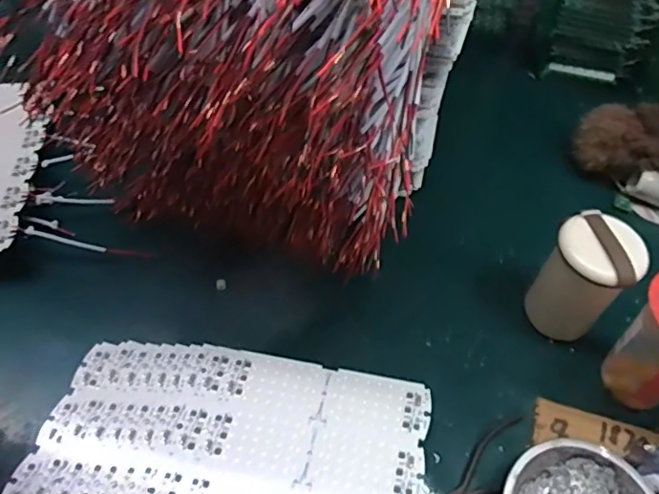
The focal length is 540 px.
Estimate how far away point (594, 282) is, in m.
0.500
